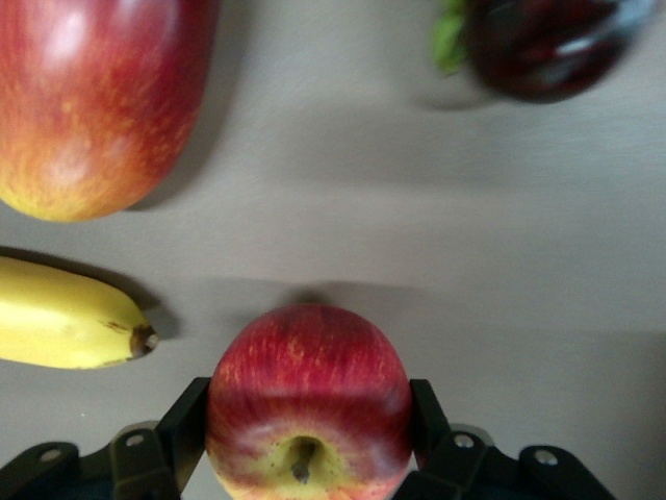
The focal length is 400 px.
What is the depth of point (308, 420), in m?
0.118
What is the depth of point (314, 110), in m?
0.165
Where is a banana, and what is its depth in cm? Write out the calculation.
Pixel: (68, 318)
Opposite edges: (67, 368), (82, 276)
Apparent size = sqrt((82 - 67)^2 + (368 - 276)^2) = 93 px
True size ≈ 3.9 cm
Depth = focal length * true size / apparent size = 400 * 3.9 / 93 = 16.8 cm
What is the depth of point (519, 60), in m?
0.120
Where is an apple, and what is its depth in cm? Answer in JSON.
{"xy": [309, 411], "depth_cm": 11.8}
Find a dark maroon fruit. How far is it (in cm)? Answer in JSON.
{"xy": [541, 43], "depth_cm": 11.5}
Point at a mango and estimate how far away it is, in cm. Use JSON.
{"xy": [94, 99], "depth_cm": 11.6}
